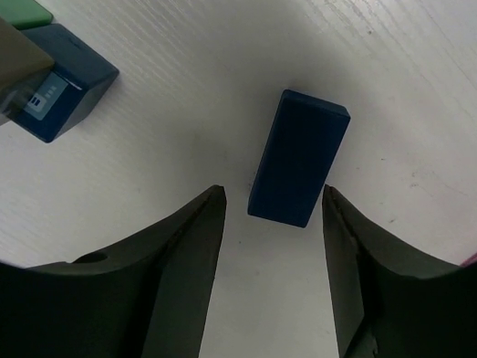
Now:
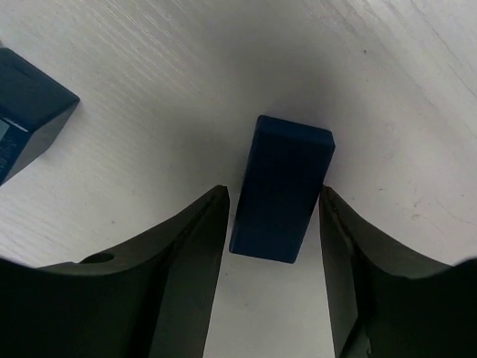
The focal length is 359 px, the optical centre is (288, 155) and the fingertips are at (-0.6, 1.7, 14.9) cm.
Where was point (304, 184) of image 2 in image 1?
[320, 150]
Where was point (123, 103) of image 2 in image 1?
[157, 75]
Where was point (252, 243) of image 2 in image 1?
[268, 205]
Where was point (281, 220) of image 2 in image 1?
[295, 183]
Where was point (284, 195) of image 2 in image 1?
[300, 159]
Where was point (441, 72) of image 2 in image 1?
[436, 53]
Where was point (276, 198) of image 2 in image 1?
[292, 162]
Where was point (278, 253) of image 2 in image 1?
[291, 216]
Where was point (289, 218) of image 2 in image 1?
[303, 181]
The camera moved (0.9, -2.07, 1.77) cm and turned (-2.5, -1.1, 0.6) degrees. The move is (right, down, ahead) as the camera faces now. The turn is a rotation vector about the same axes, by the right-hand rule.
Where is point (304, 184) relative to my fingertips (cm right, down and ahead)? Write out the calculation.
Match in image 1: (320, 150)
Lens distortion: small
Without the rotation = (320, 150) rotated by (2.5, 1.1, -0.6) degrees = (327, 134)
Parallax in y = 134 − 184 = -50 px
Pixels from centre = 134 − 155 = -21 px
Depth = (focal length × move down − pixels from centre × move ahead) ÷ parallax = (359 × (-2.07) − (-21) × 1.77) ÷ (-50) = (-743.13 − (-37.17)) ÷ (-50) = -705.96 ÷ (-50) = 14.1 cm
Right of the camera = (x − centre x) × depth ÷ focal length = (304 − 288) × 14.1 ÷ 359 = 0.6 cm
Down from the camera = (y − centre y) × depth ÷ focal length = (184 − 155) × 14.1 ÷ 359 = 1.1 cm
From the fingertips = (right, down, depth) − fingertips = (0.6, 1.1, 14.1) − (-0.6, 1.7, 14.9) = (1.2, -0.6, -0.8) cm
Between the fingers? yes
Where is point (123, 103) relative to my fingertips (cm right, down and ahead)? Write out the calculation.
Match in image 1: (157, 75)
Lens distortion: small
Without the rotation = (157, 75) rotated by (2.5, 1.1, -0.6) degrees = (162, 60)
Parallax in y = 60 − 103 = -43 px
Pixels from centre = 60 − 155 = -95 px
Depth = (focal length × move down − pixels from centre × move ahead) ÷ parallax = (359 × (-2.07) − (-95) × 1.77) ÷ (-43) = (-743.13 − (-168.15)) ÷ (-43) = -574.98 ÷ (-43) = 13.4 cm
Right of the camera = (x − centre x) × depth ÷ focal length = (123 − 288) × 13.4 ÷ 359 = -6.2 cm
Down from the camera = (y − centre y) × depth ÷ focal length = (103 − 155) × 13.4 ÷ 359 = -1.9 cm
From the fingertips = (right, down, depth) − fingertips = (-6.2, -1.9, 13.4) − (-0.6, 1.7, 14.9) = (-5.6, -3.6, -1.5) cm
Between the fingers? no
